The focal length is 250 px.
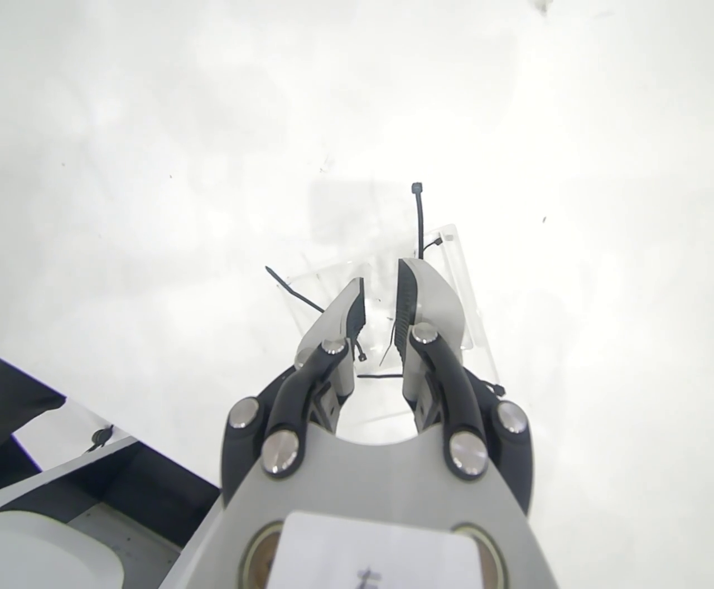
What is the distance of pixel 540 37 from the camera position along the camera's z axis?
0.421 ft

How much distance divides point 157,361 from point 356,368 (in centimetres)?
16.0

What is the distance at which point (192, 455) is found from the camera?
217 mm

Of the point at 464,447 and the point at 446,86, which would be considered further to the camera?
the point at 446,86

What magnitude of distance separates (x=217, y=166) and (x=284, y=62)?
0.074 meters

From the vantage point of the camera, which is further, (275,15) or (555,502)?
(555,502)

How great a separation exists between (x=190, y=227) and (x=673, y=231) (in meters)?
0.298

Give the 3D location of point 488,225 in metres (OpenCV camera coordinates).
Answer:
(0.067, -0.031, 0.151)

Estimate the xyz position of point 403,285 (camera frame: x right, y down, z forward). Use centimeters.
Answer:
(1.1, 0.4, 11.0)

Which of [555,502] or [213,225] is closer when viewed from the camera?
[213,225]

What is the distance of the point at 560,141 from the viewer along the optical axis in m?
0.138

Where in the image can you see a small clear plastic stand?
[466,301]

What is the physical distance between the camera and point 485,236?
6.03 inches

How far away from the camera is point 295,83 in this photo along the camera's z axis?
14.4 centimetres

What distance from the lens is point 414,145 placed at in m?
0.145

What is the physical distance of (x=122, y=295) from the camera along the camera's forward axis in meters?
0.186

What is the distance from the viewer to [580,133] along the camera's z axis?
0.447 feet

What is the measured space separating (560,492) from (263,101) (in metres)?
0.342
